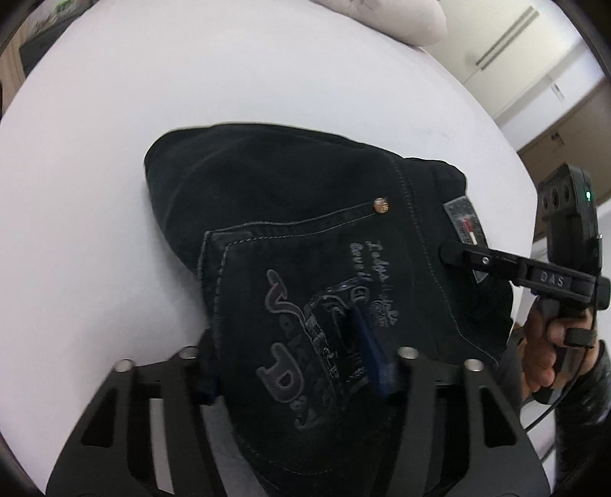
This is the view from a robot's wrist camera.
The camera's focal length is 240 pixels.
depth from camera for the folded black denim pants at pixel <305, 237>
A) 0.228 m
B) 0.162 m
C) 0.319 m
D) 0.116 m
D
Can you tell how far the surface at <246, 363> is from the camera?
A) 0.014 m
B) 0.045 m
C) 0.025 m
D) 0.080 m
D
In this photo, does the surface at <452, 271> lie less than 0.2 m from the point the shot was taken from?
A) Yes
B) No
A
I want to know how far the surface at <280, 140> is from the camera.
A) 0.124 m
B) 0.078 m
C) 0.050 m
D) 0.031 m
A
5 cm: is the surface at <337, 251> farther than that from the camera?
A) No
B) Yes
B
